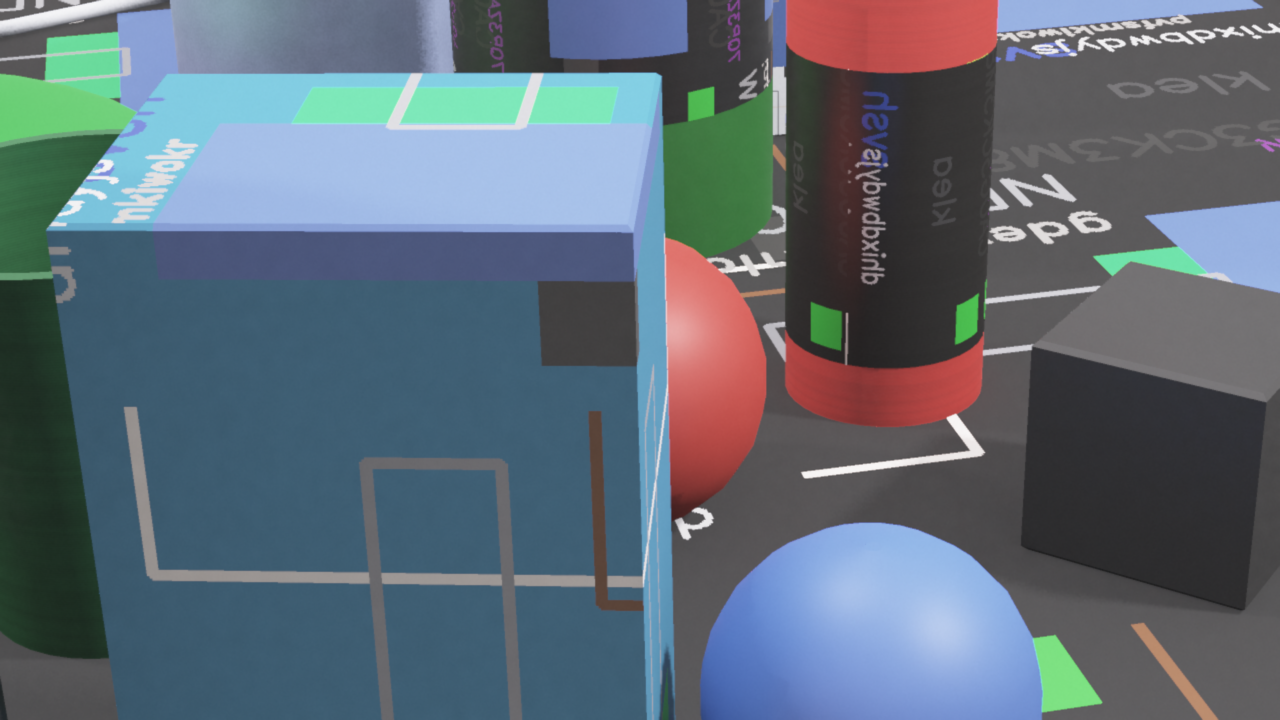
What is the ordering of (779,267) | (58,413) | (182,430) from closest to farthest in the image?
(182,430)
(58,413)
(779,267)

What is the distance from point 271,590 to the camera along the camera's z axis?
34.3cm

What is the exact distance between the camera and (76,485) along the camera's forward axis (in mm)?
430

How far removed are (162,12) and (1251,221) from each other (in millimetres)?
406

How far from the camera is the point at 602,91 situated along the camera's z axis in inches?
14.32

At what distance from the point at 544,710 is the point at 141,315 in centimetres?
8.5

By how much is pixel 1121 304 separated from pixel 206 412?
217mm

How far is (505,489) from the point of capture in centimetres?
33.3

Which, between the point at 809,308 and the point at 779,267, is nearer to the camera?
the point at 809,308

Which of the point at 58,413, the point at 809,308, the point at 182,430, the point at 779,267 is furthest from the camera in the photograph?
the point at 779,267

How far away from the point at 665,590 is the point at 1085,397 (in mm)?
111

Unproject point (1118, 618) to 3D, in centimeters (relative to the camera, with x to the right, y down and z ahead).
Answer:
(9.5, 5.1, 45.7)

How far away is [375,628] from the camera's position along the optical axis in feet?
1.131

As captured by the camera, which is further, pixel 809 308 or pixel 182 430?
pixel 809 308

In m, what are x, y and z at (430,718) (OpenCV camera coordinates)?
(-0.032, 0.054, 0.351)

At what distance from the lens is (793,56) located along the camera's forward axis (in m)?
0.510

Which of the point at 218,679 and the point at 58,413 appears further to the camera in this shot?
the point at 58,413

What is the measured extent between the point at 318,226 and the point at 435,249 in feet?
0.054

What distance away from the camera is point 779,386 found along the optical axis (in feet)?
1.813

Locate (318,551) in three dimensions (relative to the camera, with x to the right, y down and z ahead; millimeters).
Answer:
(-47, 28, 339)

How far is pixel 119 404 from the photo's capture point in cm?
33.1

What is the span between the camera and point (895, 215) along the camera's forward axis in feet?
1.671

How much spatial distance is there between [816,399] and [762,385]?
6.0cm
